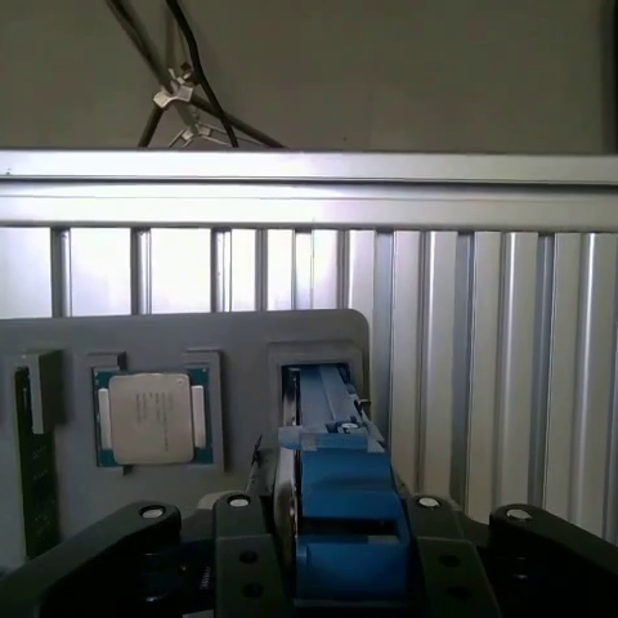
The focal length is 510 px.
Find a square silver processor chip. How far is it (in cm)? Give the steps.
Pixel: (149, 404)
Edges: (149, 374), (153, 464)
Apparent size = sqrt((153 - 149)^2 + (464 - 374)^2) = 90 px
True size: about 4.2 cm
Distance from the camera = focal length * true size / apparent size = 510 * 4.2 / 90 = 23.8 cm
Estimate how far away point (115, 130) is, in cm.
106.6
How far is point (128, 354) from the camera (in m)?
0.239
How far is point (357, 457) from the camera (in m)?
0.119
